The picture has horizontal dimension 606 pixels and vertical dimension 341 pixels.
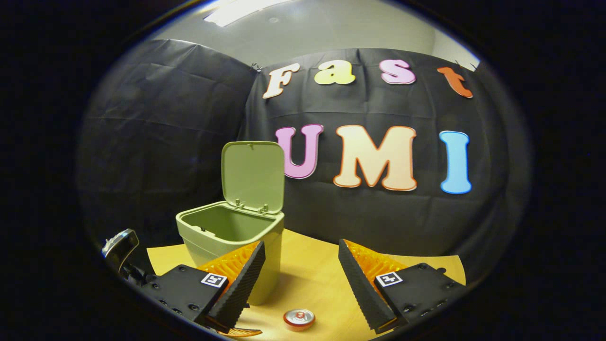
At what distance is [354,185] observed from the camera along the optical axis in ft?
2.153

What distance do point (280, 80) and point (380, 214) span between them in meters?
1.187

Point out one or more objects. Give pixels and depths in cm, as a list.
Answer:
- bin [206, 245]: 19.9 cm

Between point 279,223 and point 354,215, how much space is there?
1.498 feet

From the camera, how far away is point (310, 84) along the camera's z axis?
0.793m

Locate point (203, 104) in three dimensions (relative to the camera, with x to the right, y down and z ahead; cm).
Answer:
(-61.2, -49.8, 68.4)

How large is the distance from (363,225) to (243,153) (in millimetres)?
608

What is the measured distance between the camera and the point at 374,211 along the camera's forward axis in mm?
604

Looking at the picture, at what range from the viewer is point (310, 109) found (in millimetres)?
782

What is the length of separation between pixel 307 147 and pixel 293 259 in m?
0.624

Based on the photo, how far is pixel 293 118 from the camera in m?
0.841

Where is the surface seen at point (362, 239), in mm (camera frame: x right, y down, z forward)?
(294, 354, 629)

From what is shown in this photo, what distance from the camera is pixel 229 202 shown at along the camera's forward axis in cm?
41.6

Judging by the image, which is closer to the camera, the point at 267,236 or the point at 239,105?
the point at 267,236

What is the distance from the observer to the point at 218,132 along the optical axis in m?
0.855

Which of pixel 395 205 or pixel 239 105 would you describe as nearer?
pixel 395 205

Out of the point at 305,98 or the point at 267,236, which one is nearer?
the point at 267,236

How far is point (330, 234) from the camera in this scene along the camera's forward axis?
721 mm
